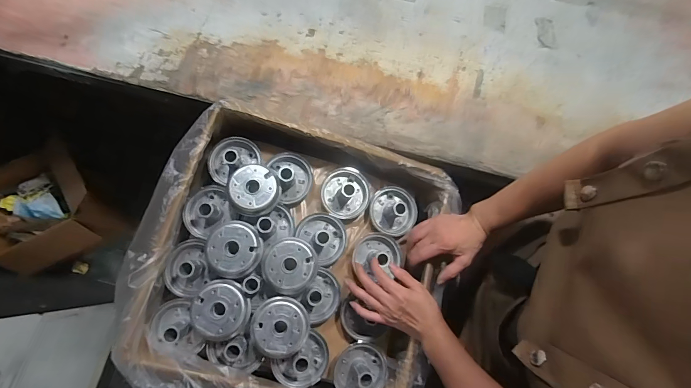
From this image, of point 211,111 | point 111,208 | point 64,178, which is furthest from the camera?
point 111,208

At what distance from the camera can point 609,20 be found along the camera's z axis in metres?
0.729

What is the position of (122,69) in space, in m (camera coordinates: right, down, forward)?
(-0.426, -0.237, 0.637)

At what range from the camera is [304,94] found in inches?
24.89

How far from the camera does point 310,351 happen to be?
572mm

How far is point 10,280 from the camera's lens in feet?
2.931

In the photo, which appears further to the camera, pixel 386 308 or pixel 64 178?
pixel 64 178

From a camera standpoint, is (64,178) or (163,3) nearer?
(163,3)

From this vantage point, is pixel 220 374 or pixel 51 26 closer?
pixel 220 374

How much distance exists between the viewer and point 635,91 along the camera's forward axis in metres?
0.685

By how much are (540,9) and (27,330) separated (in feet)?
4.344

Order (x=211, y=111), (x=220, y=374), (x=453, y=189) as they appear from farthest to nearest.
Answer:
1. (x=453, y=189)
2. (x=211, y=111)
3. (x=220, y=374)

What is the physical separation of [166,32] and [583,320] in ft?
2.603

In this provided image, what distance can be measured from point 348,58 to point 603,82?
53.0cm

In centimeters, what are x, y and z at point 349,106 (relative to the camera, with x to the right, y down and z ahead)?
(0.7, -16.7, 63.5)

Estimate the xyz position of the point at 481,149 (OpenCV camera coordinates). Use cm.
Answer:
(25.7, -8.4, 63.0)

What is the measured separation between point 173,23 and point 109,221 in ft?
2.817

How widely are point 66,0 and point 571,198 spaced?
95.6 centimetres

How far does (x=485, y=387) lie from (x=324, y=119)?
48.3 centimetres

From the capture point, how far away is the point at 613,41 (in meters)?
0.713

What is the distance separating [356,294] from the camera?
55.0 cm

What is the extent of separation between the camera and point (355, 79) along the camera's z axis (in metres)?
0.648

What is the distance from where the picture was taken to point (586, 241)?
0.311 metres
